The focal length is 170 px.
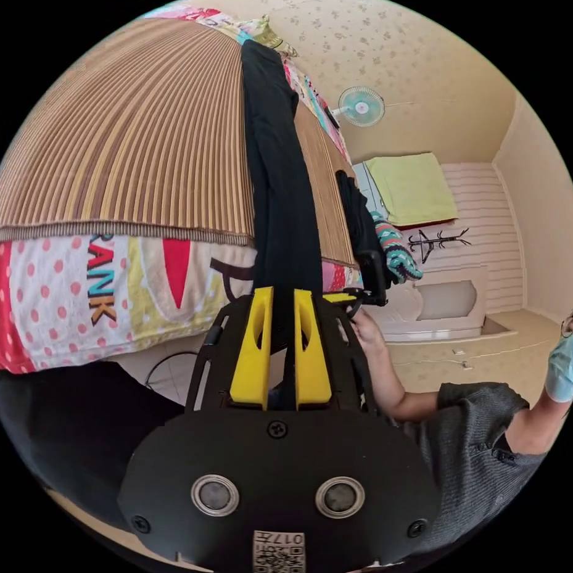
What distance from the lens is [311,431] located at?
43 mm

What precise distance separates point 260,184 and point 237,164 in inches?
1.76

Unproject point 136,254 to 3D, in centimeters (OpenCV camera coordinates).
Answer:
(-12.5, -2.8, 11.1)

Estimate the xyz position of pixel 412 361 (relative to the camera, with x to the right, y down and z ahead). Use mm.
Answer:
(1030, 594, 1117)

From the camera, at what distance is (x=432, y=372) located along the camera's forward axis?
2.866ft

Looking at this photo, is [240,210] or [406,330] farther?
[406,330]

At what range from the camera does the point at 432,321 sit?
1853 millimetres

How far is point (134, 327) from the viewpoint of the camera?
118 mm

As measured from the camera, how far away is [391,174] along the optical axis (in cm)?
168.1

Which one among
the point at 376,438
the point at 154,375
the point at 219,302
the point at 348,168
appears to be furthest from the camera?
the point at 348,168

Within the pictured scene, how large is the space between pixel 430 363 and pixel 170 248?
1.618 m

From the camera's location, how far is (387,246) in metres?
0.766

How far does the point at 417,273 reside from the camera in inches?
30.94

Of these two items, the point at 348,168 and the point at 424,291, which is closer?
the point at 348,168

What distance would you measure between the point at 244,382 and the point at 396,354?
5.531 feet

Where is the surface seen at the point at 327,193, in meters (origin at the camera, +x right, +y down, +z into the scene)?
(0.143, -0.330, 0.559)

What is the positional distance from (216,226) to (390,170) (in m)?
2.472

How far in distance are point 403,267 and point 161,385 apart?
4.135ft

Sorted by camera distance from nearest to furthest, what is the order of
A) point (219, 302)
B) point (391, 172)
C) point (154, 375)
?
point (219, 302) → point (154, 375) → point (391, 172)

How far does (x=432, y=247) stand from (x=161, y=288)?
2649mm

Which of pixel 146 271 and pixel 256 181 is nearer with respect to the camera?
pixel 146 271

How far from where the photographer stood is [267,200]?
221 mm

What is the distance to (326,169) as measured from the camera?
606 mm
